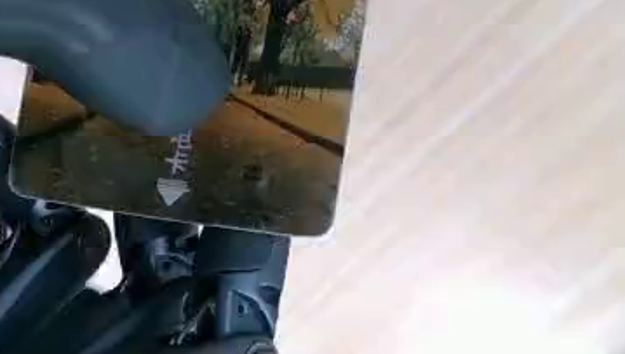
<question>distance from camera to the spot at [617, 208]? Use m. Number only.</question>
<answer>0.302</answer>
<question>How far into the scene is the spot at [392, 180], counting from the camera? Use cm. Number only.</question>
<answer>25.5</answer>
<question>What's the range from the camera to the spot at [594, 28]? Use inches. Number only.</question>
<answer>9.5</answer>
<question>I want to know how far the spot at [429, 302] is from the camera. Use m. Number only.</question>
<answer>0.307</answer>
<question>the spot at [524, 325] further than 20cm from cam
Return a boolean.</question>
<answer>true</answer>
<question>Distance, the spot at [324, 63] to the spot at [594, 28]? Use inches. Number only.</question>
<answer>5.9</answer>
